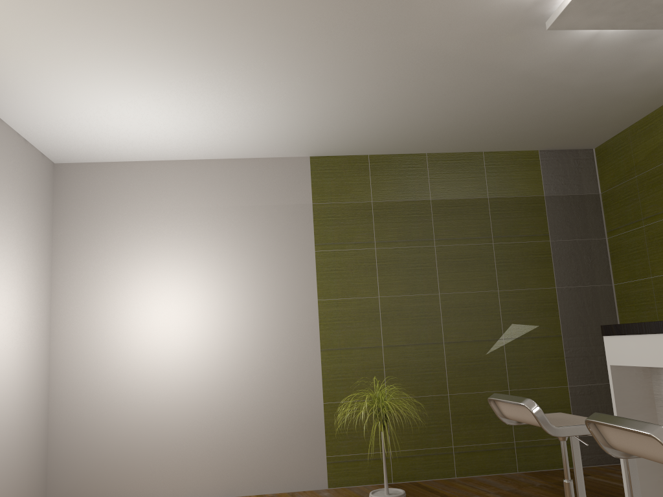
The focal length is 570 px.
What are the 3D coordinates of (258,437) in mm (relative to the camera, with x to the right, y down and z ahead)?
(-579, 1505, 4563)

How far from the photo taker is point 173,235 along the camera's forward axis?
4783 millimetres

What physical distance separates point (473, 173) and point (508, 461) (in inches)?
96.7

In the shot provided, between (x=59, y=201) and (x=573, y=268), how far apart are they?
4.42m

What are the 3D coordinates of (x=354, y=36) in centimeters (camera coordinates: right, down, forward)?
(12, -115, 310)

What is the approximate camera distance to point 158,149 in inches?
182

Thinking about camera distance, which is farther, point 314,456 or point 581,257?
point 581,257

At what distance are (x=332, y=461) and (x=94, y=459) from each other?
1841mm

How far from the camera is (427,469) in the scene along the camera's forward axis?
15.2ft

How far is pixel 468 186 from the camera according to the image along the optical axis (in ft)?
16.7

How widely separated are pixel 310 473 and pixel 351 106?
2847 mm

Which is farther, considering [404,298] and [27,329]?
[404,298]

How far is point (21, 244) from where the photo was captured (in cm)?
410

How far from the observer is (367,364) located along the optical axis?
4.74 metres

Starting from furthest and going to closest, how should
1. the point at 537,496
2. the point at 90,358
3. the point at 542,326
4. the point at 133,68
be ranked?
the point at 542,326
the point at 90,358
the point at 537,496
the point at 133,68

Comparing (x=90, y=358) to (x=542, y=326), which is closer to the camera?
(x=90, y=358)

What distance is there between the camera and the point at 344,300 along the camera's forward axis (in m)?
4.82

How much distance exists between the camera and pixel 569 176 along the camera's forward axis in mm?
5194

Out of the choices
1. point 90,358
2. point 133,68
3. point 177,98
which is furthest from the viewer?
point 90,358

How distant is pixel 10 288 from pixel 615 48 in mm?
4166

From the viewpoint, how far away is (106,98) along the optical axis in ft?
12.0

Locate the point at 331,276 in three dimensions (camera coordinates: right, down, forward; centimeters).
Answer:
(0, 24, 484)

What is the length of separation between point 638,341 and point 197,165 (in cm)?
360
